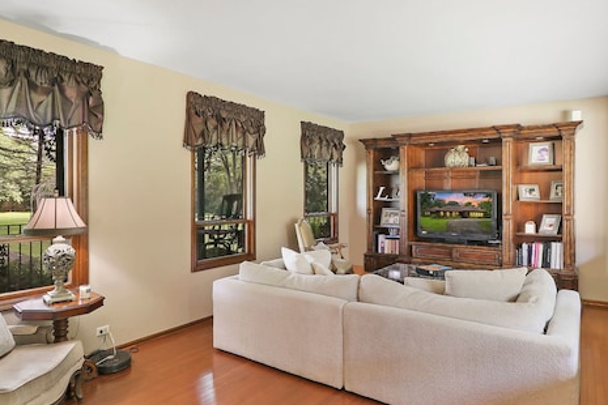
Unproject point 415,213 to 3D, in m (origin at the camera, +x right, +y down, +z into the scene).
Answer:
(1.65, 0.16, 5.76)

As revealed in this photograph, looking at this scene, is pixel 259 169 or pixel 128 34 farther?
pixel 259 169

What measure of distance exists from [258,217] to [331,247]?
1.42m

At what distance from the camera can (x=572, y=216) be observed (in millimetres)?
4490

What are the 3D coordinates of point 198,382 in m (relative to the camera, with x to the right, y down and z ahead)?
(-0.76, 1.30, 2.93)

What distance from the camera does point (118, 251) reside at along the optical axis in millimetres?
3561

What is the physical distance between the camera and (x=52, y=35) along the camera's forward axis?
3137 millimetres

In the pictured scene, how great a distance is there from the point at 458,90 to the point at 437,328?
3.13m

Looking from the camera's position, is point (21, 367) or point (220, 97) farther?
point (220, 97)

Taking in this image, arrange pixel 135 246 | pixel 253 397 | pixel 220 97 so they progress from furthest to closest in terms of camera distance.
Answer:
1. pixel 220 97
2. pixel 135 246
3. pixel 253 397

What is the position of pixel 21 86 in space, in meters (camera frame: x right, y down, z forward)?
(-1.99, -0.82, 2.92)

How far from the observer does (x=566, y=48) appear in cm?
311

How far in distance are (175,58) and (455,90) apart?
3025mm

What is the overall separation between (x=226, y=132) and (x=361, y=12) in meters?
2.27

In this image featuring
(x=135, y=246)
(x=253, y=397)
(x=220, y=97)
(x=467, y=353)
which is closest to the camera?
(x=467, y=353)

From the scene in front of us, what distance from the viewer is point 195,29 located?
295 cm

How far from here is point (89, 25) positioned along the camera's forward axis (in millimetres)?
2939

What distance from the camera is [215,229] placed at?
4544mm

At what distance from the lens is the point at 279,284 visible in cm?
317

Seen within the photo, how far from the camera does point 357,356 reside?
2.64 m

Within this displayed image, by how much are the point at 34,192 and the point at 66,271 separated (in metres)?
0.76

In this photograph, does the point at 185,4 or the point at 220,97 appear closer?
the point at 185,4

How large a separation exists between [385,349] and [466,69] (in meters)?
2.73
